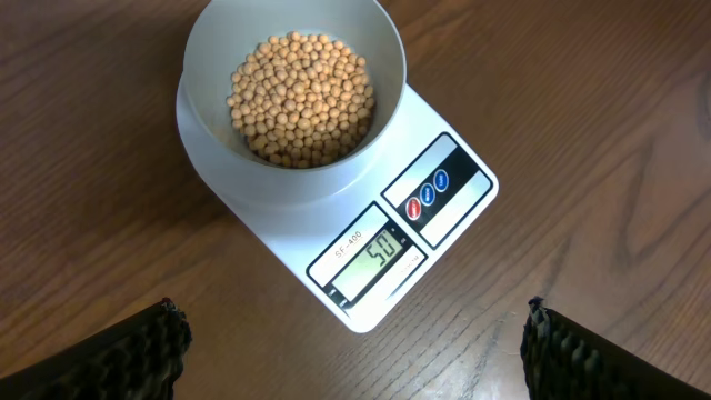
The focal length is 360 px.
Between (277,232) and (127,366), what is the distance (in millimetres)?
164

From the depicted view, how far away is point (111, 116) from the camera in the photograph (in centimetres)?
26.7

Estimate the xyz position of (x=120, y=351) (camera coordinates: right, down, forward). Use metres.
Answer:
(-0.048, 0.031, 0.072)

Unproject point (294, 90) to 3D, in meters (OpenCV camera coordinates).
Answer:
(-0.039, -0.068, 0.223)

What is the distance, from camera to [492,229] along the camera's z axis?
274mm

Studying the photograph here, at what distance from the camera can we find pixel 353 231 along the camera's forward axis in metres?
0.246

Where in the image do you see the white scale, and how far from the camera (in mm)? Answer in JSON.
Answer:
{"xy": [444, 211], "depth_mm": 259}

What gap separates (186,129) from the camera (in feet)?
0.704

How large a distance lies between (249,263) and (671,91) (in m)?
0.375

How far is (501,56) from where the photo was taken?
0.298 m

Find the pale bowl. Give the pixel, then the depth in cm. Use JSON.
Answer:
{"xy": [294, 67], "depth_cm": 23.1}

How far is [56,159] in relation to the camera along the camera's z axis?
259 mm

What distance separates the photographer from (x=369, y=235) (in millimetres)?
248

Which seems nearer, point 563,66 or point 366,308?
point 366,308

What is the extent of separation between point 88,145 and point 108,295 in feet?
0.362

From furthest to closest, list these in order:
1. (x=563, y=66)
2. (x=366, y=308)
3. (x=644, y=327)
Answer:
(x=563, y=66) → (x=644, y=327) → (x=366, y=308)

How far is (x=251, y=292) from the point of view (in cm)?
25.5

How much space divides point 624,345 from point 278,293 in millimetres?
260
